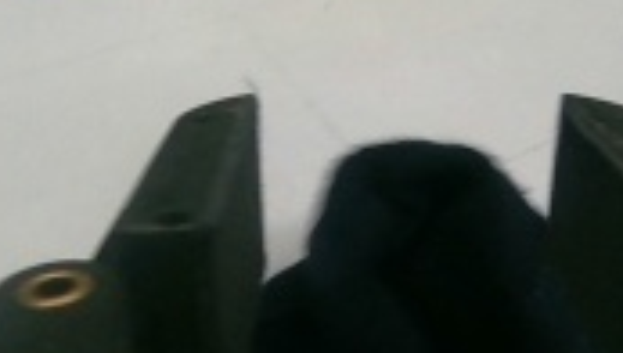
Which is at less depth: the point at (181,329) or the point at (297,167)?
The point at (181,329)
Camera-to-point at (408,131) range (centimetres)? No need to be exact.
26 cm
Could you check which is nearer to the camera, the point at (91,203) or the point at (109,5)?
The point at (91,203)
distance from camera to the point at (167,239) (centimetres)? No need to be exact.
8 cm
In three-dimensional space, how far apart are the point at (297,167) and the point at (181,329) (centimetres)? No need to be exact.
17 cm
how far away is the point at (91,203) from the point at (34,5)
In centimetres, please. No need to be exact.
9 cm
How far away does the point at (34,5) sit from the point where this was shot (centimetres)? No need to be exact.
28 cm
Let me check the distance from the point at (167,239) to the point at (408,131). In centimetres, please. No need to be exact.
19 cm
